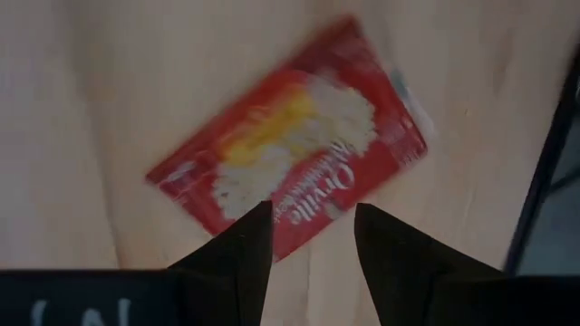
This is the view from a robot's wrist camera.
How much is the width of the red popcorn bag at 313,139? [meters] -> 0.106
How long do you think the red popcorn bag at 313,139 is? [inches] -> 6.3
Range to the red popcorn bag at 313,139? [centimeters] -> 19.4
